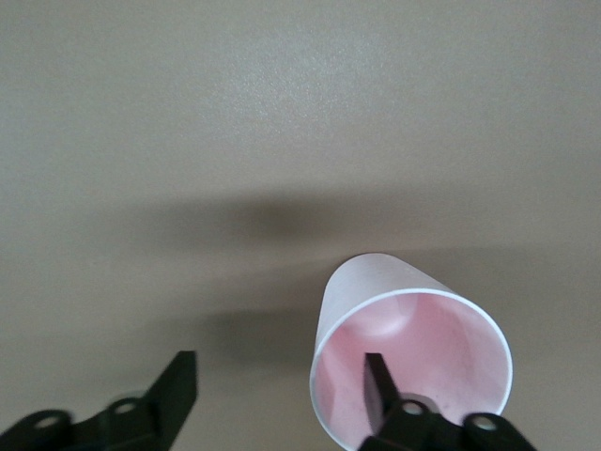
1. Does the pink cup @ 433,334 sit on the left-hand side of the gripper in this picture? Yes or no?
No
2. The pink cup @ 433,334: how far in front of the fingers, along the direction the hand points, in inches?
1.0 inches
